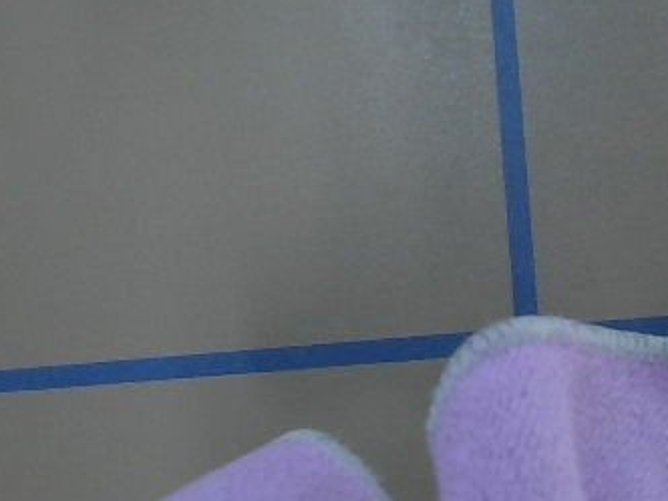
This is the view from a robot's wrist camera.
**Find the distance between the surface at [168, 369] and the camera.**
40.8 centimeters

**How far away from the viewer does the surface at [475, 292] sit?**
38.7 centimeters

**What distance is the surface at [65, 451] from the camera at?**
40.8 centimeters

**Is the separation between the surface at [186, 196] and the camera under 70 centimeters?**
yes

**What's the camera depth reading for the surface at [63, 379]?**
41.6 centimeters

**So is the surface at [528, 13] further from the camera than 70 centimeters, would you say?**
no

